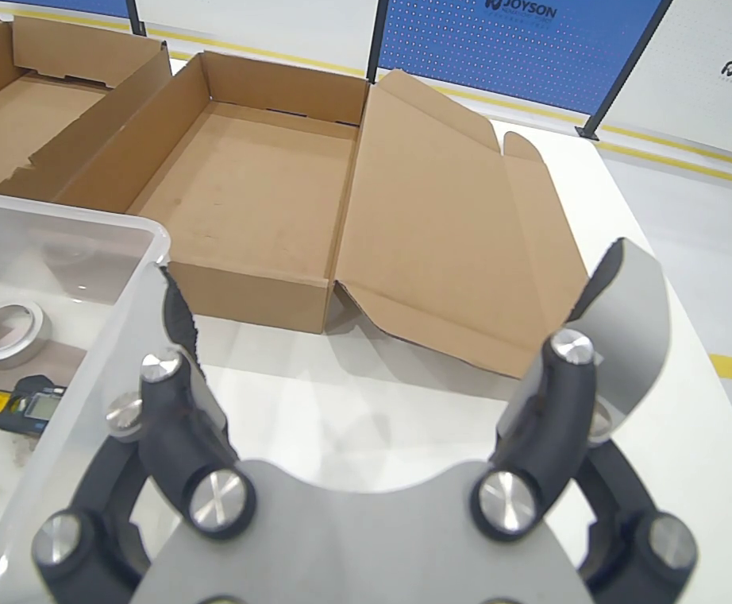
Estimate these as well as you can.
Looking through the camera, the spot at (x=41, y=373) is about 10.3 inches away.
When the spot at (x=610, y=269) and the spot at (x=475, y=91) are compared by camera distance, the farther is the spot at (x=475, y=91).
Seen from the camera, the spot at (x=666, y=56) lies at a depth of 73.2 inches.
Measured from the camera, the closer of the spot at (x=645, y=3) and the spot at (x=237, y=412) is the spot at (x=237, y=412).
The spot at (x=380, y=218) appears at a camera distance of 12.3 inches.
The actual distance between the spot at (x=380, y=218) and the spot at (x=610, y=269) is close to 9.2 inches.
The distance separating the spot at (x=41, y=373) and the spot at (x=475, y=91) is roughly 99.8 inches.
